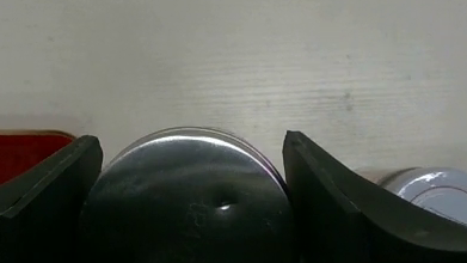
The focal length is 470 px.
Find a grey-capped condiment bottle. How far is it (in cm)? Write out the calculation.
Location: (188, 242)
Edge pixels: (78, 247), (296, 247)
Span in the image = 296 - 78 = 218 px
Physical span: about 5.0 cm
Distance from the camera = focal length * physical span / span in the image = 470 * 5.0 / 218 = 10.8 cm
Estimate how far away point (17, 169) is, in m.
0.301
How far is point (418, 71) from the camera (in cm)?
31.6
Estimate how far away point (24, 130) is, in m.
0.304
